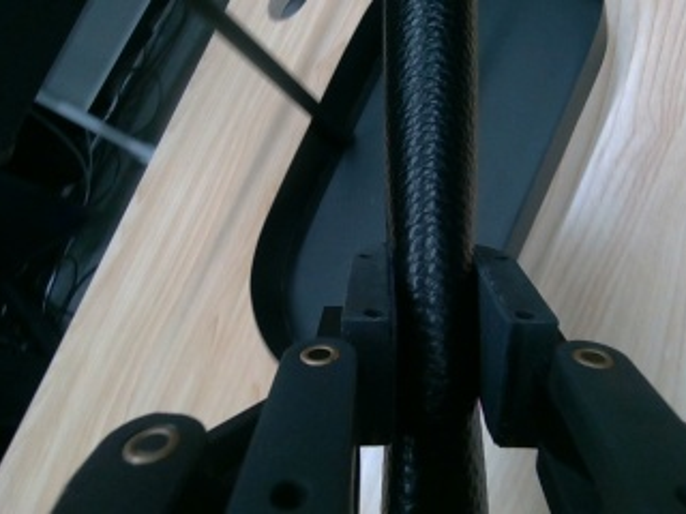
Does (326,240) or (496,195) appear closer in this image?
(496,195)

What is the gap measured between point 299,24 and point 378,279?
1.221 ft

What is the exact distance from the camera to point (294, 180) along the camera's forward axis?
0.310 meters

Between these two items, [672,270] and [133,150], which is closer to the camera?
[672,270]

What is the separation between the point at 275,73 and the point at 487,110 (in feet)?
0.411

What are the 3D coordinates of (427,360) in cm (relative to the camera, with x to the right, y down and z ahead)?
(1.7, 2.0, 9.0)

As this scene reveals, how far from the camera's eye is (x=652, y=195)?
212 mm

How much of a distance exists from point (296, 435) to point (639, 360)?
0.199 m

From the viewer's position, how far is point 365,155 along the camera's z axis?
1.038 feet

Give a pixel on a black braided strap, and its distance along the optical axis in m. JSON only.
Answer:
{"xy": [427, 193], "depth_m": 0.094}

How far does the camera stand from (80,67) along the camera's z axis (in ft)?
4.635

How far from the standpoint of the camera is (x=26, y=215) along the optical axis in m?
1.451

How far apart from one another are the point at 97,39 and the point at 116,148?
40.2 centimetres

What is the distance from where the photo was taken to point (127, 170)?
5.435 ft

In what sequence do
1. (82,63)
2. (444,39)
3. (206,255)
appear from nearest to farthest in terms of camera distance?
(444,39)
(206,255)
(82,63)

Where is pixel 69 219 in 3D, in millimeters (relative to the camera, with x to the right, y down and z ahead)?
(-847, -117, 1526)

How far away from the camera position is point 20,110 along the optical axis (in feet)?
0.628

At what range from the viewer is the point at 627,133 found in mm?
226
